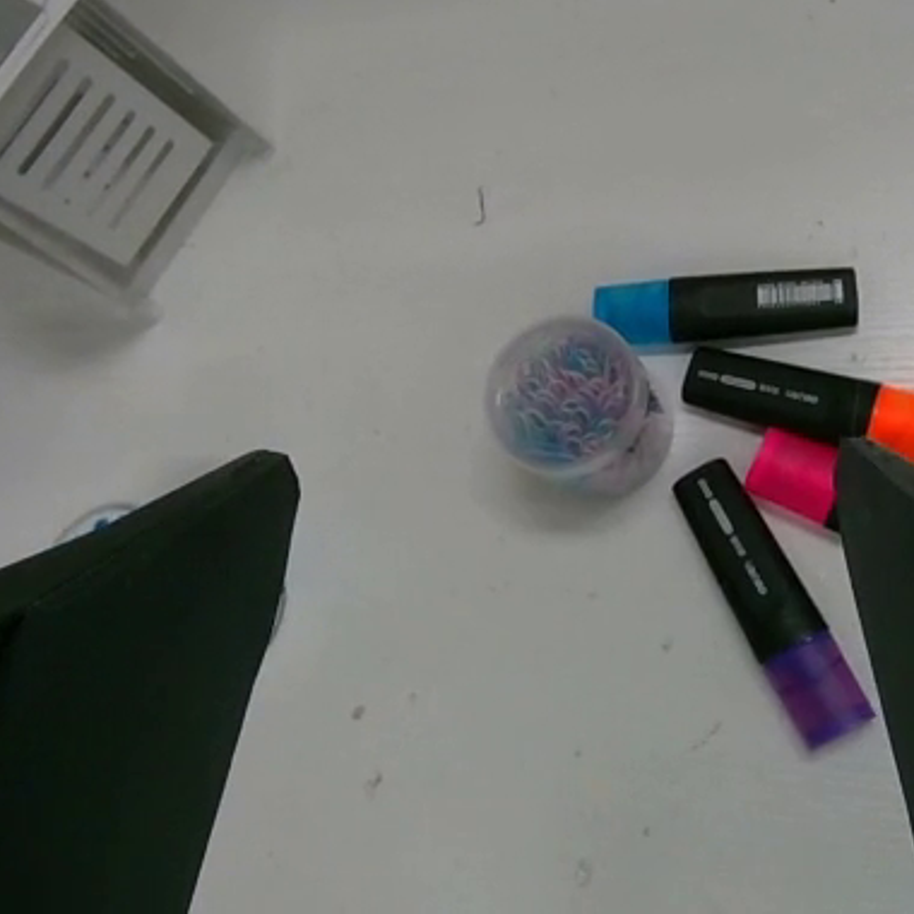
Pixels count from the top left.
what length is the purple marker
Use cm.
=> 10.4 cm.
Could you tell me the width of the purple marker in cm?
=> 2.5 cm.
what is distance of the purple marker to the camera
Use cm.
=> 32.1 cm.
